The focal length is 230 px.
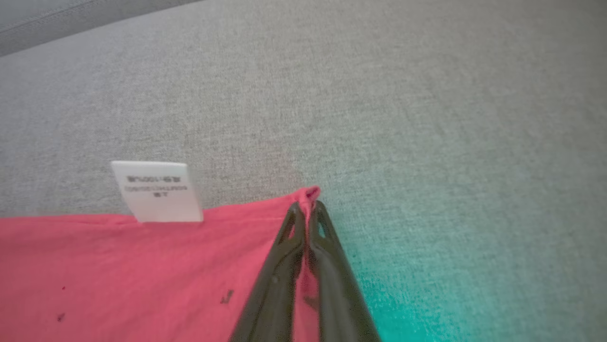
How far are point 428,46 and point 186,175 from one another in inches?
6.39

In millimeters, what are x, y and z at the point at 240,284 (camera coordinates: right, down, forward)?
(-26, 39, 95)

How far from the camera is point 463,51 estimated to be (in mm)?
144

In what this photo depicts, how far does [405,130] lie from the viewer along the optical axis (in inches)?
4.80

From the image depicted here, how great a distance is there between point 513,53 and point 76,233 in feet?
0.870

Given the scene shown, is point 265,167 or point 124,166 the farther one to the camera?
point 265,167

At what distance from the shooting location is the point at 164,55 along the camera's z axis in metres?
0.161

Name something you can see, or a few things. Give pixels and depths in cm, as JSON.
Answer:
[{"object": "white care label", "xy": [156, 190], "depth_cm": 9.1}]

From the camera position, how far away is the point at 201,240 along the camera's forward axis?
10.3 cm

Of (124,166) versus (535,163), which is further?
(535,163)

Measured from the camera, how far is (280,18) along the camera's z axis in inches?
6.72

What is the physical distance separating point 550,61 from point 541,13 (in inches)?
2.41

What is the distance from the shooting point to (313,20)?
167 millimetres

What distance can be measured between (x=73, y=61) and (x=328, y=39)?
197 millimetres

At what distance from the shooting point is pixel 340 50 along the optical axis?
149mm

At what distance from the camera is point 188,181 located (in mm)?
89

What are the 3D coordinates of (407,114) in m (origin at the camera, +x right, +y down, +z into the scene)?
(0.056, -0.041, 0.126)

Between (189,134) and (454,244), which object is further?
(189,134)
